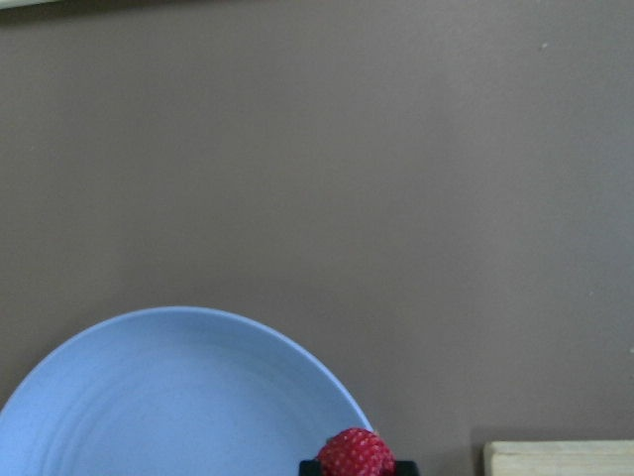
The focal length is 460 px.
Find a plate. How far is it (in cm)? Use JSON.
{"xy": [178, 398], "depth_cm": 26.1}
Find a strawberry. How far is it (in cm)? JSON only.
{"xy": [355, 453], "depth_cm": 14.3}
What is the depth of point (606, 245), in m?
0.249
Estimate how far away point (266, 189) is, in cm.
27.6
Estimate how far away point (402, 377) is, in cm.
25.3
